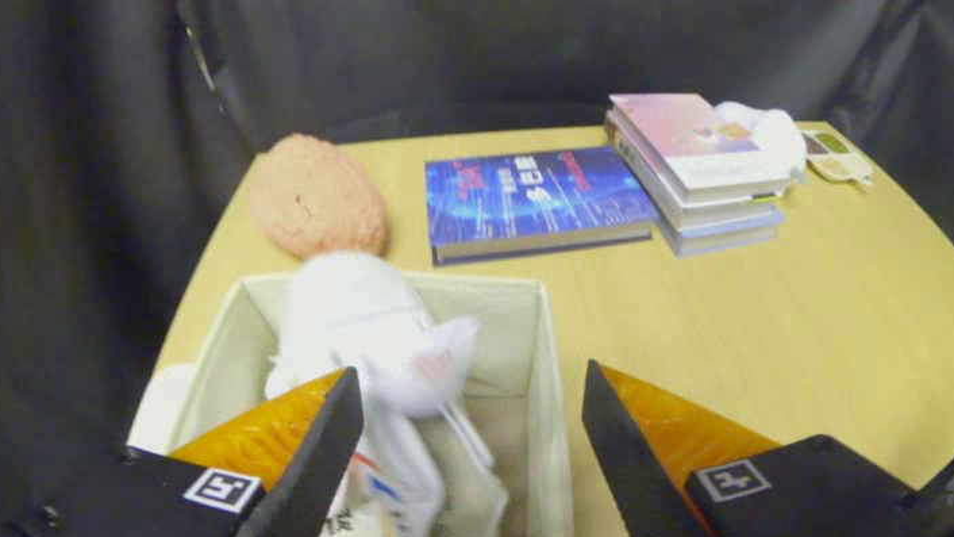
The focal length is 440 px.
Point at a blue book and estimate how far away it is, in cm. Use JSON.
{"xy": [534, 202], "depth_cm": 49.8}
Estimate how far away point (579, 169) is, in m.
0.546
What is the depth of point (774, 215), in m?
0.469
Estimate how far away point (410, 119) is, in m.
0.793
